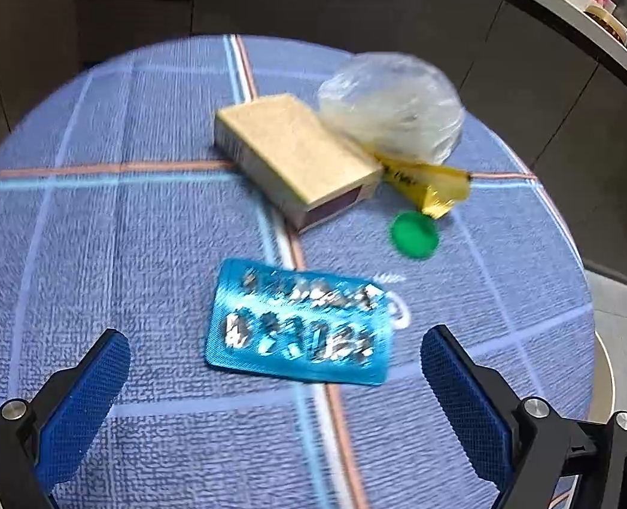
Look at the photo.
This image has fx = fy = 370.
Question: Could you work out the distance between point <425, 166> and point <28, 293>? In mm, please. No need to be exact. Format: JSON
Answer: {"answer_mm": 283}

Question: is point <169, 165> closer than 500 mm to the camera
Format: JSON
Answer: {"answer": true}

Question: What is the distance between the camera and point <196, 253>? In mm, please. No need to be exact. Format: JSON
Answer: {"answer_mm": 213}

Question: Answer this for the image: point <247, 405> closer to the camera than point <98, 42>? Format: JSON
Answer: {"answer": true}

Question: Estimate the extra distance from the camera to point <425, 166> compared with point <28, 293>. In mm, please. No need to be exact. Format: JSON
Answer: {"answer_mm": 104}

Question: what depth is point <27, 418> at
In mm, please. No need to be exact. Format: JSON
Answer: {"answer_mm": 58}

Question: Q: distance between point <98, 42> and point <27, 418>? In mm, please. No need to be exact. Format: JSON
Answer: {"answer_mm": 1051}

